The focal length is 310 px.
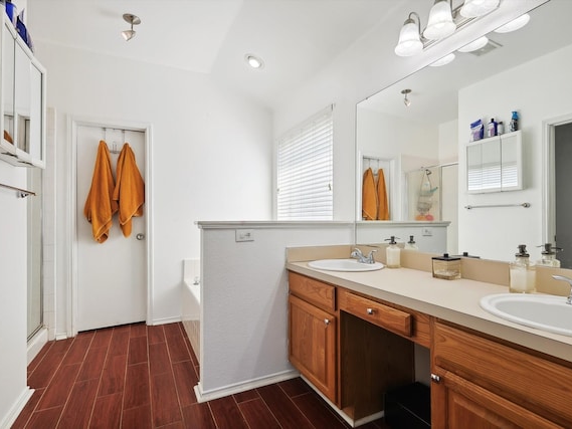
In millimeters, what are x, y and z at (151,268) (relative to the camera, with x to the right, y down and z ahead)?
(-1384, 559, 3241)

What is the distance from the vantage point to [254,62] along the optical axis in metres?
2.96

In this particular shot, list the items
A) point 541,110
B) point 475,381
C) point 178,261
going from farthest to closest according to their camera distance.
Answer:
point 178,261 → point 541,110 → point 475,381

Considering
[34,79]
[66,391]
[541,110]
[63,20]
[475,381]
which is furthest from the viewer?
[63,20]

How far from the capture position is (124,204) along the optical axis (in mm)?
3125

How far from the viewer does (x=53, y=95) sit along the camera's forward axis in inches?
116

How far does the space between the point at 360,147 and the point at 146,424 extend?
7.22 ft

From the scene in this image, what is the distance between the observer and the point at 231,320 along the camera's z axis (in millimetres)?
2022

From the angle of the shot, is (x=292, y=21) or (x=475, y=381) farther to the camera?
(x=292, y=21)

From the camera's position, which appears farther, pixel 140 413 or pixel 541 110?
pixel 140 413

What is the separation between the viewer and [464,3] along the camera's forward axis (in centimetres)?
141

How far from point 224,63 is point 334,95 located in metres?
1.29

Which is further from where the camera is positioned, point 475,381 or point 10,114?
point 10,114

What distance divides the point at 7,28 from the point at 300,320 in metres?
2.05

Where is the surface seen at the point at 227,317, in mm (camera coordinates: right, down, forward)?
(-373, 665, 2013)

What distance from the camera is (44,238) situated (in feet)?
9.42

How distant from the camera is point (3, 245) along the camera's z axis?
1.65 metres

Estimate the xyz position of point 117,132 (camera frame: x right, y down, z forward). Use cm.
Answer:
(-174, -85, 325)

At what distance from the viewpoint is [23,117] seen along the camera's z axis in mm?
1551

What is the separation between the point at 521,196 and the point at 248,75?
2746 millimetres

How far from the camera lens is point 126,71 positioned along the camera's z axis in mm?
3190

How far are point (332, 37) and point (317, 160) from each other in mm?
1021

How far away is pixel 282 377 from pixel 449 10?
236cm
